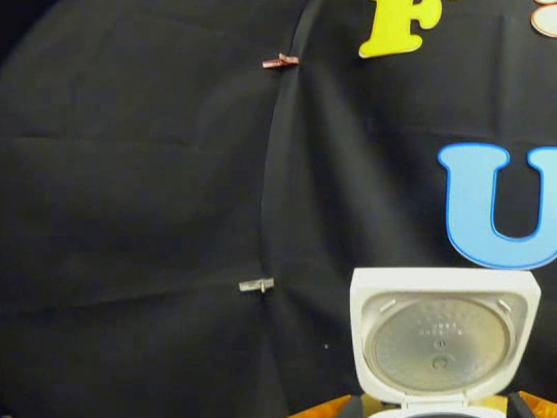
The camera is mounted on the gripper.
Of the surface at (447, 245) and the surface at (356, 93), which has the smaller depth? Reply in plain English.
=> I'd say the surface at (447, 245).
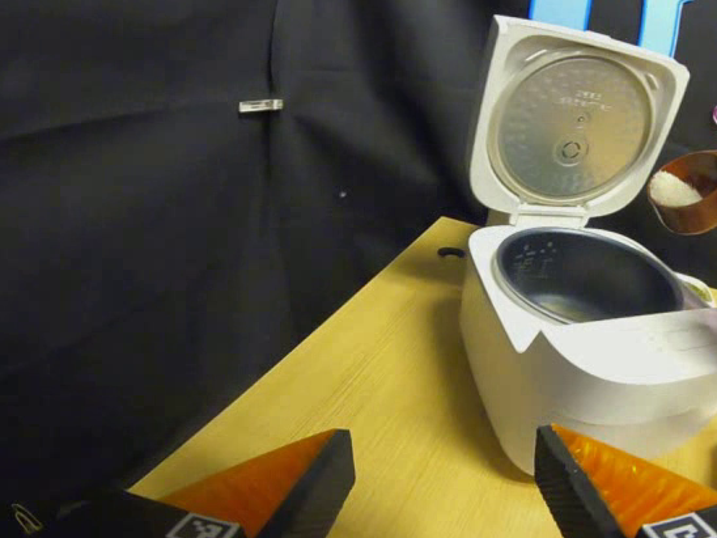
Of the surface at (332, 110) and the surface at (309, 452), which has the smaller depth? Reply in plain English.
=> I'd say the surface at (309, 452).
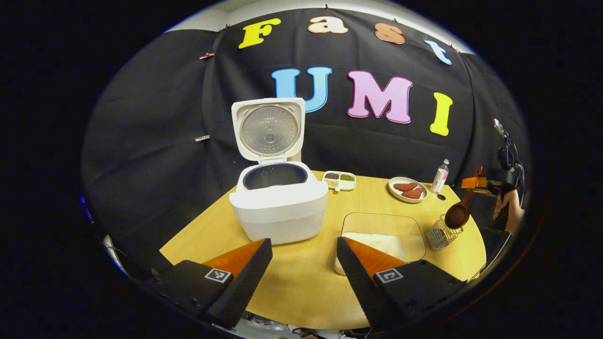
Of the surface at (228, 270) and the surface at (282, 84), which has the smaller depth? Reply in plain English.
=> I'd say the surface at (228, 270).
